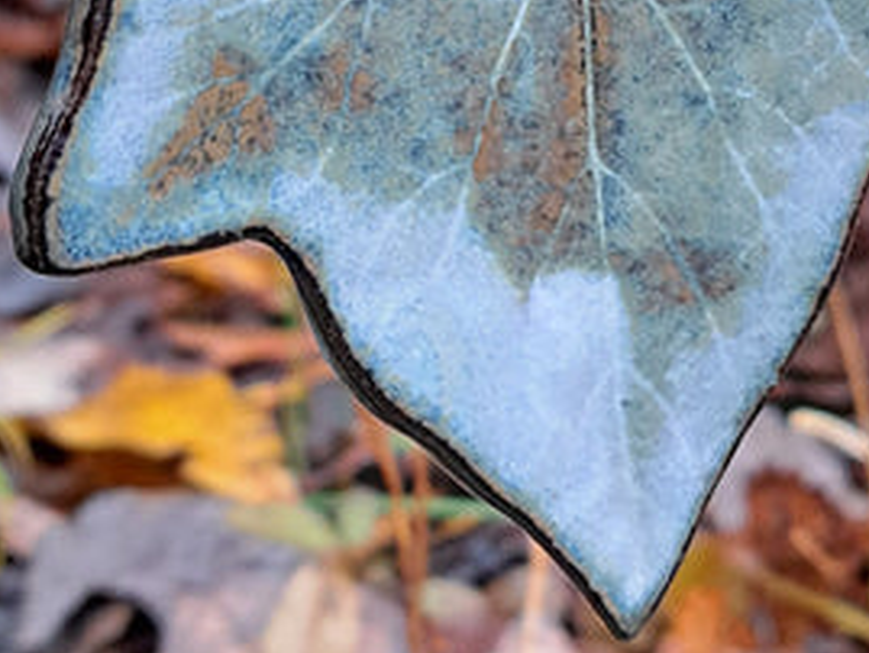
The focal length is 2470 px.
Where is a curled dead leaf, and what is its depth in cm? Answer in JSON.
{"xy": [185, 431], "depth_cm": 48.2}
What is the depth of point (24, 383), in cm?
48.6
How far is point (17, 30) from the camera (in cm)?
63.1
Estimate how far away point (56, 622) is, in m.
0.451
